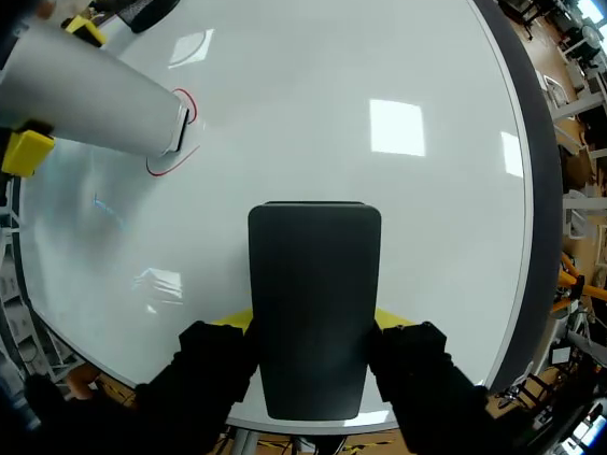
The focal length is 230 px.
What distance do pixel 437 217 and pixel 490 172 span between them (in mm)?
74

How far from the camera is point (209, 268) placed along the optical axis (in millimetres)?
159

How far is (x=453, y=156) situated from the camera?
0.474 ft

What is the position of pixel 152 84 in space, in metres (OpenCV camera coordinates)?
(-0.096, -0.090, 0.098)

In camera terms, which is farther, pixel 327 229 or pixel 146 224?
pixel 146 224

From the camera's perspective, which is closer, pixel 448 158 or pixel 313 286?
pixel 313 286

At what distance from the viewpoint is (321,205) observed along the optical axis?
7.9 centimetres

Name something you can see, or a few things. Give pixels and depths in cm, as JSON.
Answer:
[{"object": "eraser", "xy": [314, 279], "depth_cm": 8.0}]

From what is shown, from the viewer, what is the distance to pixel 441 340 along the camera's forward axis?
65 millimetres

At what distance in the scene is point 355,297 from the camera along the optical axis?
0.081 metres

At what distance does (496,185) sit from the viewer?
14.3 centimetres

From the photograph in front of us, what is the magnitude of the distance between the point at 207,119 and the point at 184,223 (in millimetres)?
83

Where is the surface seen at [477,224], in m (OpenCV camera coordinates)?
(0.143, -0.002, 0.147)

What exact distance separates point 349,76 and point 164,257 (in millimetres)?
207

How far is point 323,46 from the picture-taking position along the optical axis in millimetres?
144

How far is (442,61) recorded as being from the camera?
0.453ft

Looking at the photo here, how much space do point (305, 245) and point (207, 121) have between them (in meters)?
0.139

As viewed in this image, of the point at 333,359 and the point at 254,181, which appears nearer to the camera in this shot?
the point at 333,359
